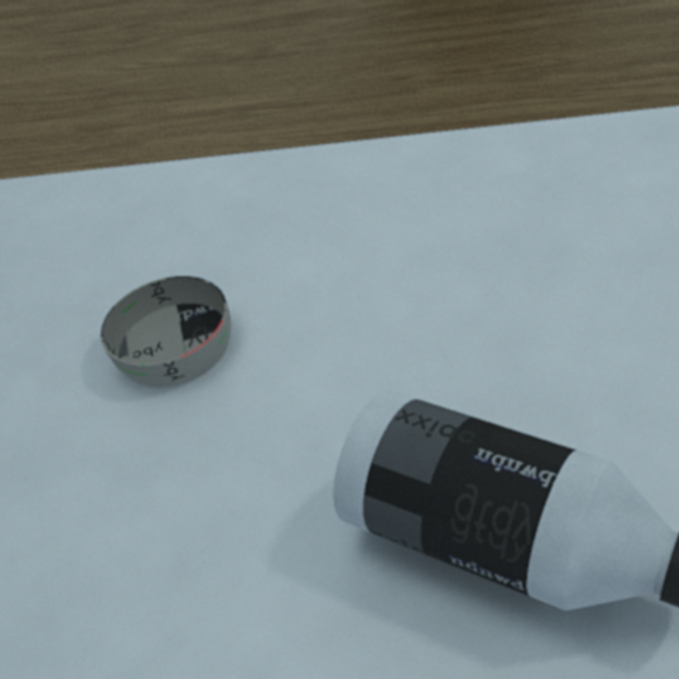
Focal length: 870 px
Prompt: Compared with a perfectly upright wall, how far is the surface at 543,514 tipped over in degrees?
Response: 62°

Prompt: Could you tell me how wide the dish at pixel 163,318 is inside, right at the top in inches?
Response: 3in

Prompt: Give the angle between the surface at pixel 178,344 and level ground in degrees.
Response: 0°

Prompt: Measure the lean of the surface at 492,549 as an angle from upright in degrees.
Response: 24°

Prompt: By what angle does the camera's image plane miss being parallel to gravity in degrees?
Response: 44°

